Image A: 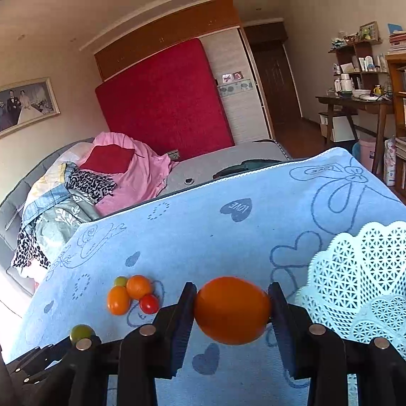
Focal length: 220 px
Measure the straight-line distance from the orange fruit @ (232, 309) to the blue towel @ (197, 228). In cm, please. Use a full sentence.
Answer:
distance from the orange fruit @ (232, 309) to the blue towel @ (197, 228) is roughly 30.3 centimetres
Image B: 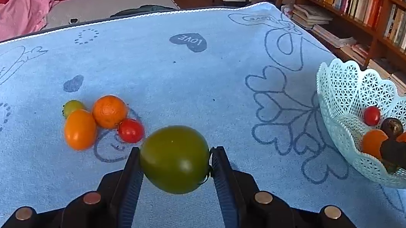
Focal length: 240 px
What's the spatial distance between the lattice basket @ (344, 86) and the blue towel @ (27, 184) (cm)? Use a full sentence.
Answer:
The lattice basket @ (344, 86) and the blue towel @ (27, 184) sit about 42.0 centimetres from each other.
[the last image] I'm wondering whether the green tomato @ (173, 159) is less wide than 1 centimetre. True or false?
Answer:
false
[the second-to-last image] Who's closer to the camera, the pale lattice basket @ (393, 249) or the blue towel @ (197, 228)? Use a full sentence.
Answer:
Of the two, the pale lattice basket @ (393, 249) and the blue towel @ (197, 228), the one nearest the camera is the pale lattice basket.
